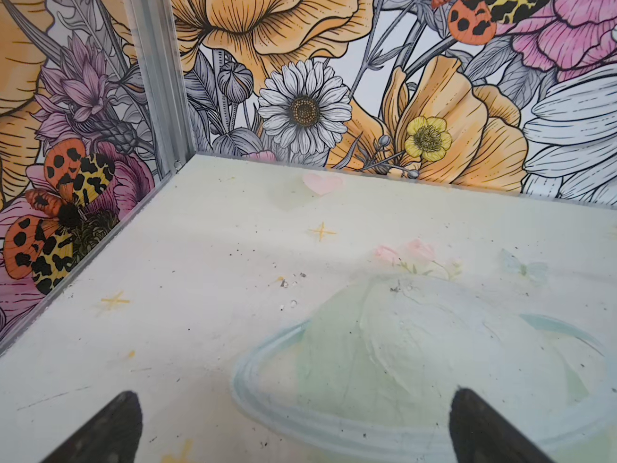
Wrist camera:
Q1. Of pixel (x=66, y=399) and pixel (x=408, y=193), which is a longer way from the camera?
A1. Pixel (x=408, y=193)

Q2. How far is the pale table near (x=198, y=328) to pixel (x=532, y=322)? No need to be exact.
A2. 266 mm

Q3. which of pixel (x=157, y=171) and the pale table near (x=198, y=328) does the camera see from farther away
A3. Pixel (x=157, y=171)

Q4. which is deeper pixel (x=532, y=322) or pixel (x=405, y=177)
A4. Pixel (x=405, y=177)

Q5. Depth reading at pixel (x=54, y=159)? No need to be exact.
A5. 300 mm

Q6. Please tell me the depth of pixel (x=457, y=111) as seen from the camera. No need to be exact.
A6. 403 mm

Q7. If you measured straight from pixel (x=408, y=193) to pixel (x=405, y=177) with a ruler, what would you get? No need to be exact.
A7. 74 mm

